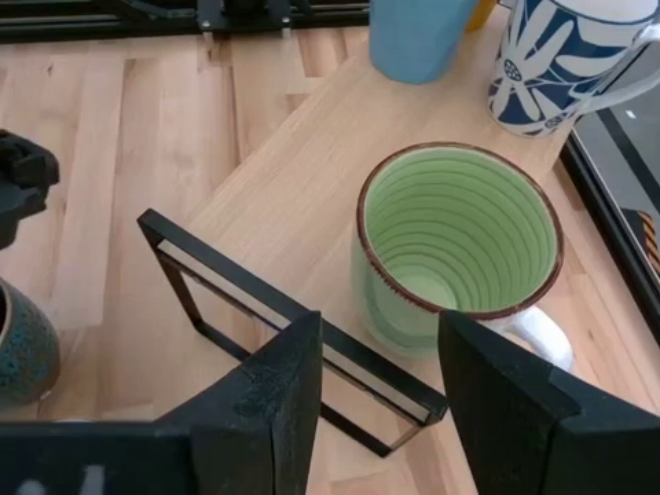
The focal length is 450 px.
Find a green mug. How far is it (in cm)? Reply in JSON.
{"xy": [458, 246], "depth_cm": 24.5}
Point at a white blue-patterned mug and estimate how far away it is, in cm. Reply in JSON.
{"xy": [571, 39], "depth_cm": 28.0}
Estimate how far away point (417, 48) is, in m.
0.356
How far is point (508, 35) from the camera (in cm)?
32.2
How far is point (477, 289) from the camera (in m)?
0.242
